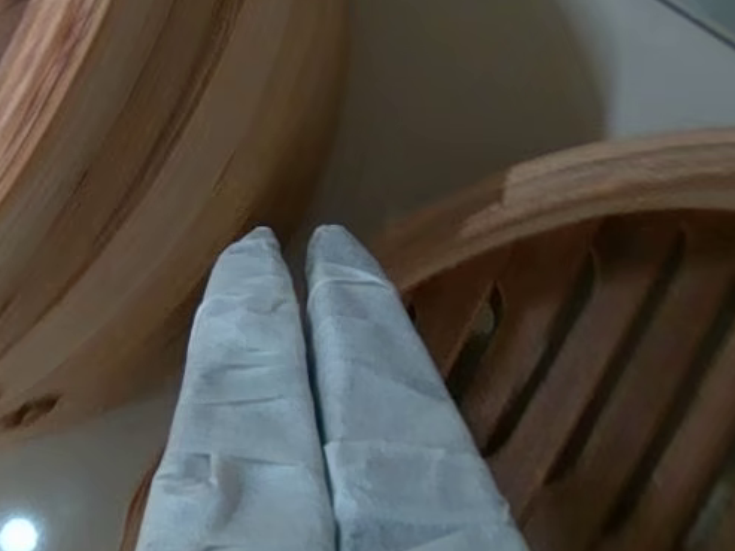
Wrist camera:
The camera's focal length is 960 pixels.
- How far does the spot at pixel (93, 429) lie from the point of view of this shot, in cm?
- 28.2 centimetres.
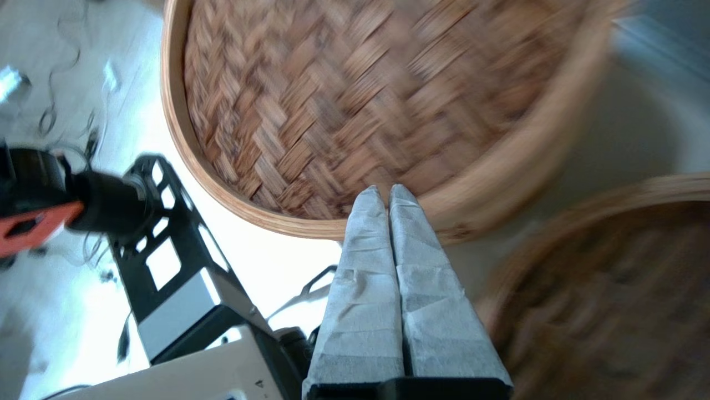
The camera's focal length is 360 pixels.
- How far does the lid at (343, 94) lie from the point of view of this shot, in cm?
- 17.5 centimetres.
